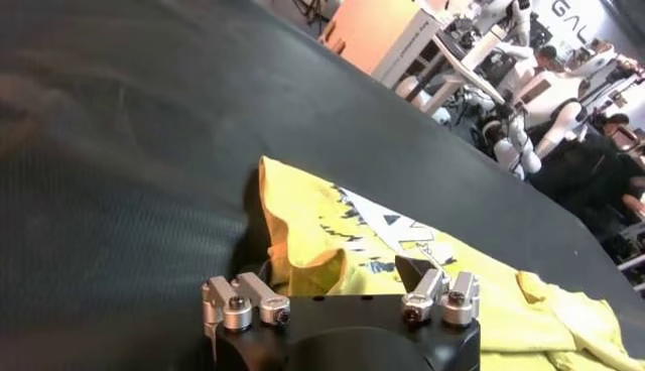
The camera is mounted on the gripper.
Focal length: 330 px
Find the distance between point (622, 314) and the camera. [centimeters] 56
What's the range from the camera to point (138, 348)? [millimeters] 151
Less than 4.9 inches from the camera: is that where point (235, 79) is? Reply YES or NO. NO
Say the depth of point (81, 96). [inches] 8
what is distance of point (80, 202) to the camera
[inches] 7
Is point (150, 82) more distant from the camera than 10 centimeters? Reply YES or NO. YES
